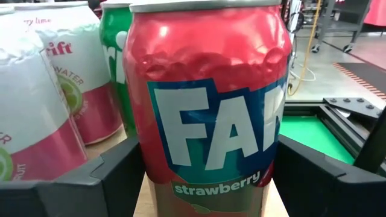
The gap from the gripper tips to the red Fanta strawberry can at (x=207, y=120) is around 4.9 cm.
